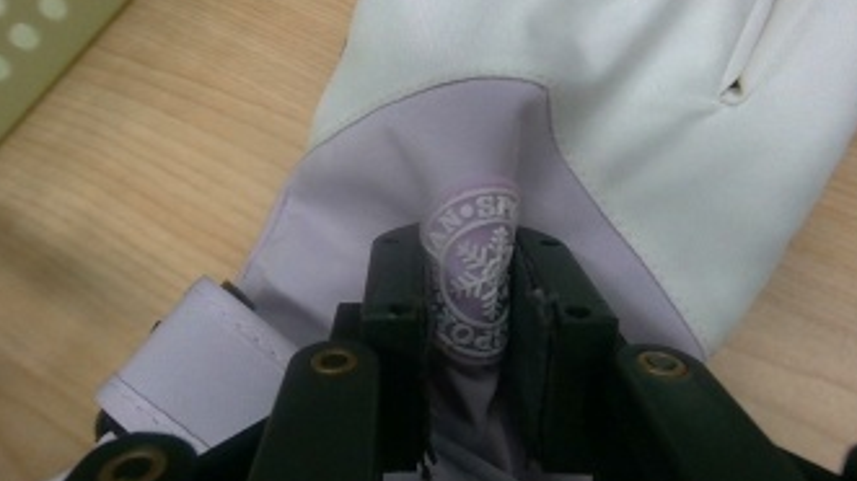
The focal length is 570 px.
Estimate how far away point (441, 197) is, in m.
0.098
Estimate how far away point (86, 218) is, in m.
0.191
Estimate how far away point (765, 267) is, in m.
0.118
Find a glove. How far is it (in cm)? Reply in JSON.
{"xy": [604, 91], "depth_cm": 11.3}
